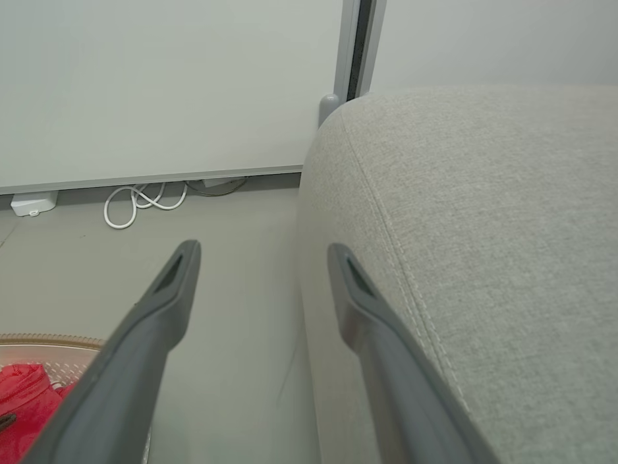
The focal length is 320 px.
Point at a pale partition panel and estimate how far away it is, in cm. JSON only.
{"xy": [111, 86], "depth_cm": 59.4}
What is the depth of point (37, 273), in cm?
63.9
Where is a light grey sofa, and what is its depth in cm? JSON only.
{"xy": [539, 231], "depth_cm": 18.2}
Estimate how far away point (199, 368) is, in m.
0.495
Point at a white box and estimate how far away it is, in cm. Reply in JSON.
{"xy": [33, 203], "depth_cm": 76.3}
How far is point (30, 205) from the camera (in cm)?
76.4
